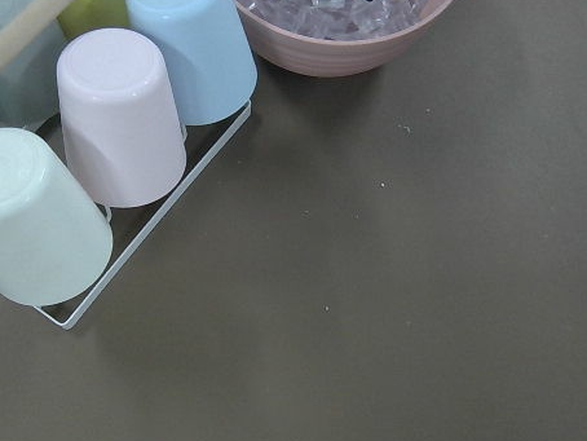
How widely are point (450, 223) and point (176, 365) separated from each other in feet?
0.769

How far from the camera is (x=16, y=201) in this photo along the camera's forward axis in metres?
0.280

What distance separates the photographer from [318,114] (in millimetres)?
501

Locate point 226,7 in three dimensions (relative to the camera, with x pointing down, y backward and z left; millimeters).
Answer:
(-123, -354, 39)

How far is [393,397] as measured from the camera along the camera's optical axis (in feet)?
1.384

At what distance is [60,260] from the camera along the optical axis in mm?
314

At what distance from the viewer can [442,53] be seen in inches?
21.02

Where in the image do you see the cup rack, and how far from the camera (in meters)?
(157, 215), 0.448 meters

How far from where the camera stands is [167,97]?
0.337m

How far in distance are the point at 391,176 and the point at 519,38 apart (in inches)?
7.13

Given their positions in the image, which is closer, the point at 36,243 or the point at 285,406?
the point at 36,243

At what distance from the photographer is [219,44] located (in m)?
0.357

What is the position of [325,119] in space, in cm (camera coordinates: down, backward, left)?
(-8.2, -50.0, -2.5)

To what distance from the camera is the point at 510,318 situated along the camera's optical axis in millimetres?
452

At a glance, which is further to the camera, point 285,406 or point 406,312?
point 406,312

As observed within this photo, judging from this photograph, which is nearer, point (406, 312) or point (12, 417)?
point (12, 417)

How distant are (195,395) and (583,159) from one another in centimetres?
36.0

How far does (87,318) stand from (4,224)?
0.156 meters
